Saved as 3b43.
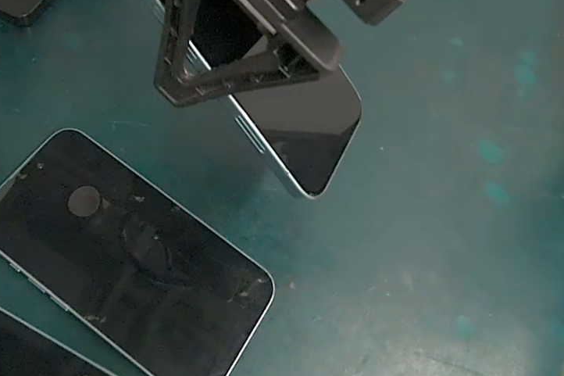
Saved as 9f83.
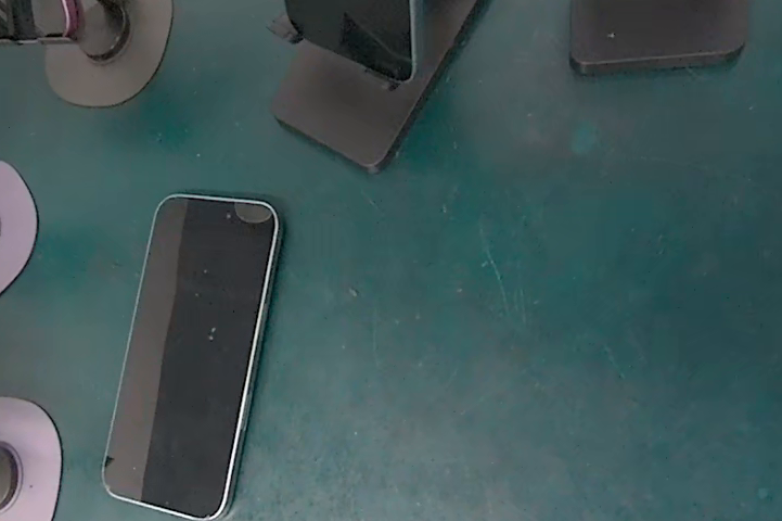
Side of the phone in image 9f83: left.
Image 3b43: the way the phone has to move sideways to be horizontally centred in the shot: right.
